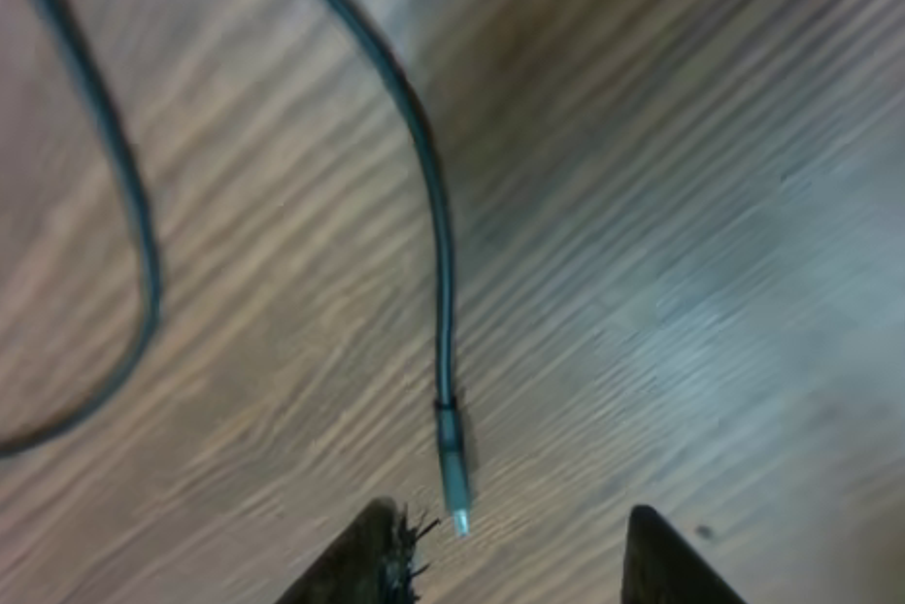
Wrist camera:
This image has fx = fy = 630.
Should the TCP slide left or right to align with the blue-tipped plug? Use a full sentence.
To grasp the blue-tipped plug, the jaws have to slide left.
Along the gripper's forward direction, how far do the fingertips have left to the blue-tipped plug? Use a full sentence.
Counting only the direction the gripper points, the blue-tipped plug is ahead of the jaw tips by 0.084 metres.
